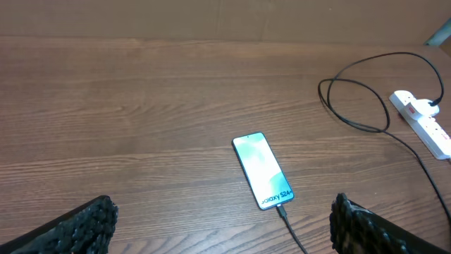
Input: Please tell me how long the phone is. Round it. Write numbers in words.
Output: Sixteen centimetres.
Input: What depth does the camera see the phone at? Round it. Write numbers in words.
Output: Forty-six centimetres.
